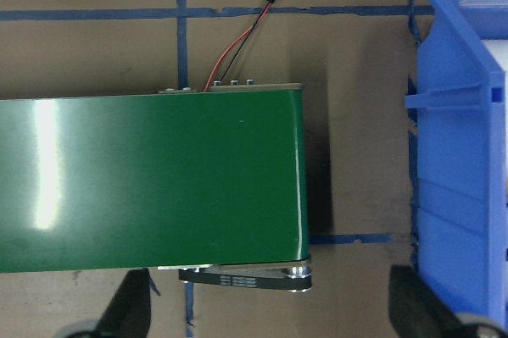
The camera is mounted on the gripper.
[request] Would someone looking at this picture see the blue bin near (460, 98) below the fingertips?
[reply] no
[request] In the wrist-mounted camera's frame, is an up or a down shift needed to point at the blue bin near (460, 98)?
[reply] up
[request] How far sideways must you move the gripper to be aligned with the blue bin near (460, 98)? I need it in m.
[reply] right 0.164
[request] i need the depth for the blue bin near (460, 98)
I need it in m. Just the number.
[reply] 0.313
